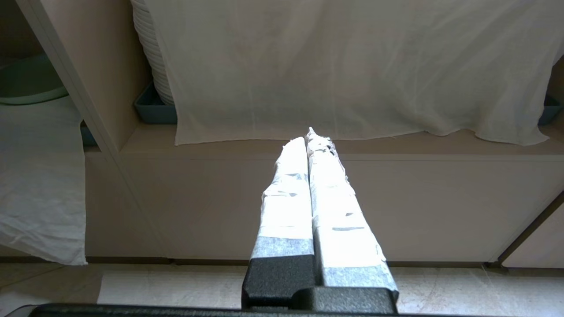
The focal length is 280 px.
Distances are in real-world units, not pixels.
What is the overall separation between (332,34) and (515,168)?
1.301 ft

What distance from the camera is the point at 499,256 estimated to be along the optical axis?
2.238ft

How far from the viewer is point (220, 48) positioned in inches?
17.57

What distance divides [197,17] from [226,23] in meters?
0.04

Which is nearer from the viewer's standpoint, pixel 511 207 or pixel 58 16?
pixel 58 16

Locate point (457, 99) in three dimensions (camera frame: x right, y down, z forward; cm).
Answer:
(30.0, -10.5, 48.3)

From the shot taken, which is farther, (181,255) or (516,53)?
(181,255)

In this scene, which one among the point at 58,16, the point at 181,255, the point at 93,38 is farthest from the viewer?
the point at 181,255

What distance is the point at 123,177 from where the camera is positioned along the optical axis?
0.52 m

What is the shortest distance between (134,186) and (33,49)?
0.45 metres

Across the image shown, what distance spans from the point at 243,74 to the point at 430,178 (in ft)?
1.23

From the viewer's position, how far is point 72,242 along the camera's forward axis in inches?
21.54

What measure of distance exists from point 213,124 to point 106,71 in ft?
0.60

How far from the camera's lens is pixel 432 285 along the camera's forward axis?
683 millimetres

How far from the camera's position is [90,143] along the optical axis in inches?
19.01

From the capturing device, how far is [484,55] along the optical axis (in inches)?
17.44

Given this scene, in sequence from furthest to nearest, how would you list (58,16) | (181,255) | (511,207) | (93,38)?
(181,255)
(511,207)
(93,38)
(58,16)

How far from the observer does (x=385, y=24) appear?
42.1 centimetres

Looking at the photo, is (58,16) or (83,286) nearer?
(58,16)

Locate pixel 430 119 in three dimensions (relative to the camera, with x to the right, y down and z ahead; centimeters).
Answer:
(25.7, -7.2, 49.1)

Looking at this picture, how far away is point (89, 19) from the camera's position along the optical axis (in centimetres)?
40.6

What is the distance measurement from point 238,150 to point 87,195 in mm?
327

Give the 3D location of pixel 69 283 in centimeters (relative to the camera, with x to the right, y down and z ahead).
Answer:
(-55.5, 32.0, 73.2)
